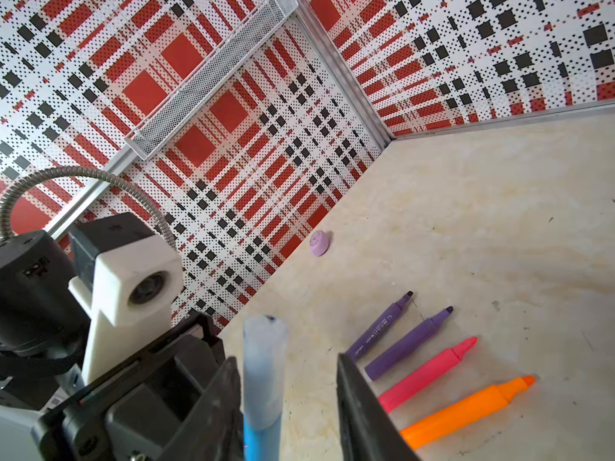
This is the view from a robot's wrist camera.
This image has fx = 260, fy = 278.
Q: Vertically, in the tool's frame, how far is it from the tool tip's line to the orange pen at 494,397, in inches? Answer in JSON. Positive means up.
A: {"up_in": -4.9}
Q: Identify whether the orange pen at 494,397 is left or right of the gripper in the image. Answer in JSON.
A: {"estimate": "right"}
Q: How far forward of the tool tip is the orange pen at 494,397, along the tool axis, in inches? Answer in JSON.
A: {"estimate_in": 2.7}
